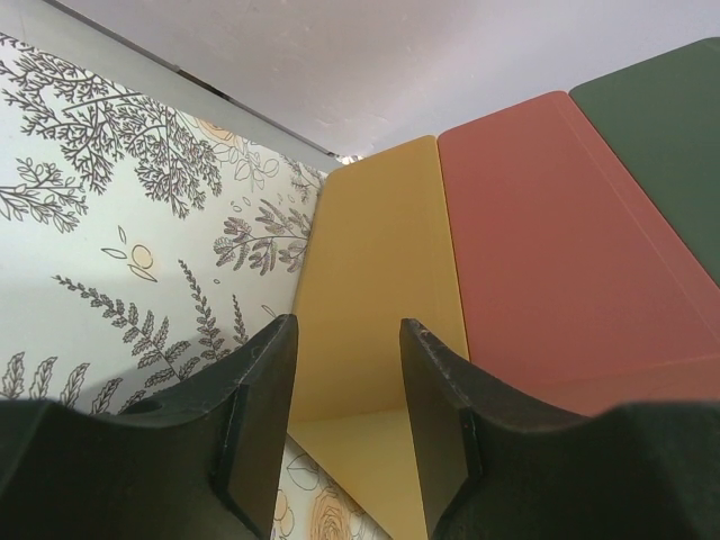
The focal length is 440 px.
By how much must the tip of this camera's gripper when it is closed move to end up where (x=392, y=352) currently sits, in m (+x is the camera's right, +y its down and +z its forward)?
(0.016, 0.009, 0.005)

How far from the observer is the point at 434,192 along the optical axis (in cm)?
20.4

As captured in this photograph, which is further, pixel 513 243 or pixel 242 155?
pixel 242 155

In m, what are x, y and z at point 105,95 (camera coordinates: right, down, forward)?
(-0.073, -0.053, 0.130)

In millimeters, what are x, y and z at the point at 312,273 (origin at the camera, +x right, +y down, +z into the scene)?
(-18, 0, 206)

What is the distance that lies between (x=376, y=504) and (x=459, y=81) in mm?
294

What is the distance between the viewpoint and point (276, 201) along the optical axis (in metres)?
0.218

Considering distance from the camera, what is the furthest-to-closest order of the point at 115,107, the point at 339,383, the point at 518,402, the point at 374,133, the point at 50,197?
the point at 374,133 → the point at 339,383 → the point at 115,107 → the point at 50,197 → the point at 518,402

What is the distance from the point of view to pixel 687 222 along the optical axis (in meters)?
0.140

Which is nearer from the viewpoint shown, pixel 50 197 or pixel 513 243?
pixel 50 197

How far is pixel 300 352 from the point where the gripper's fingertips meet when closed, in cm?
3.1

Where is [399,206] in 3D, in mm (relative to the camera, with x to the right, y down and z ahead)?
(23, -32, 210)

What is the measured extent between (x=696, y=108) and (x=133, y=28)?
0.217m

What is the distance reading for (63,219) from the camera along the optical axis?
0.107m

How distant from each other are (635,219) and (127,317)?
0.162 meters

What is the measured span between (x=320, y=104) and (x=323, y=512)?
0.230 metres

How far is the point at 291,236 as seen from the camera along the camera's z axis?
0.738 ft

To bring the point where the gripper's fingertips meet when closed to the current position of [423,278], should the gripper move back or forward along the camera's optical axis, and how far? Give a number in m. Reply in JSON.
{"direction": "forward", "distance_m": 0.022}

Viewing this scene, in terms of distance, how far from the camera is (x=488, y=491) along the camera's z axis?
0.060 m

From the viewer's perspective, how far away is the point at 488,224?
176 millimetres

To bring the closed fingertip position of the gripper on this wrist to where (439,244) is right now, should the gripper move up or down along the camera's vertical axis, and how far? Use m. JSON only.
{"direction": "up", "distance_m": 0.030}

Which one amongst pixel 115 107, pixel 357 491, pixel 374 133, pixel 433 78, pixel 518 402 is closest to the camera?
pixel 518 402

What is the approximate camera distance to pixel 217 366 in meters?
0.098

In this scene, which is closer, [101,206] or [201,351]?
[101,206]

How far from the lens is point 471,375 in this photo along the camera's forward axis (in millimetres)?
95

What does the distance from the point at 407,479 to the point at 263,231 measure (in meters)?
0.120

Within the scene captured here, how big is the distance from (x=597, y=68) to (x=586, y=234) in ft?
0.865
